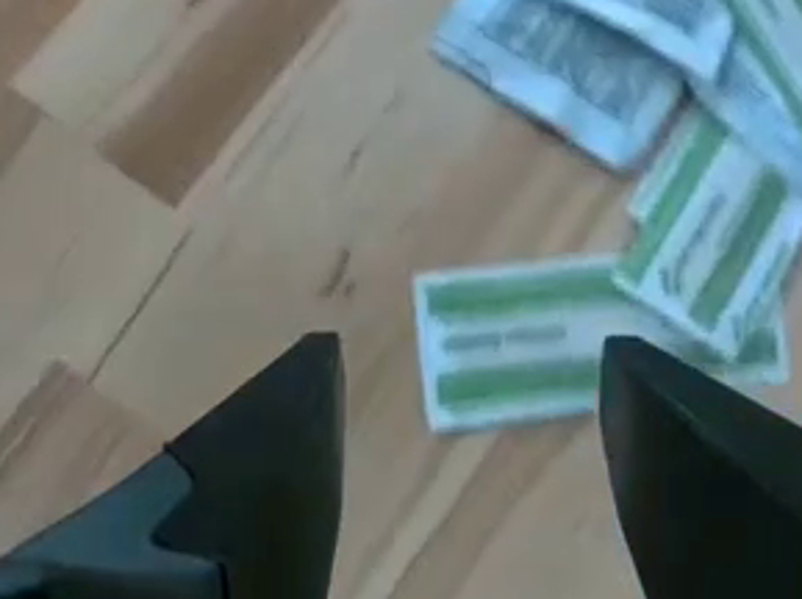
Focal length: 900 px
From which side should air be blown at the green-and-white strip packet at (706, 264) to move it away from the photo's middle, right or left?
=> Left.
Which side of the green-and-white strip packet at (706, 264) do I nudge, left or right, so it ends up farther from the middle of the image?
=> Left.
